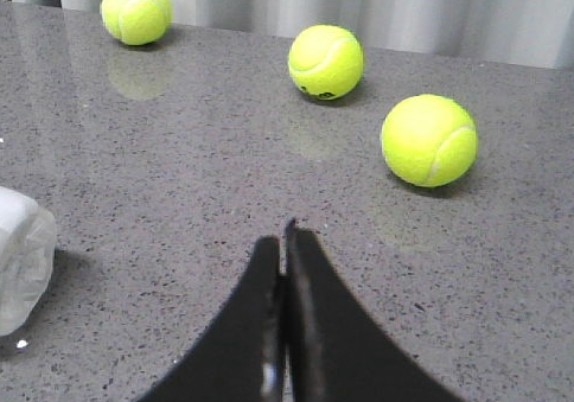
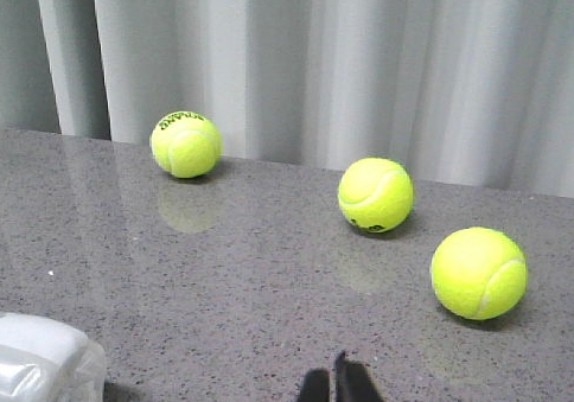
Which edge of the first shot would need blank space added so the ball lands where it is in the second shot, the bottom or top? Top
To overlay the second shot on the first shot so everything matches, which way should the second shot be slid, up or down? Up
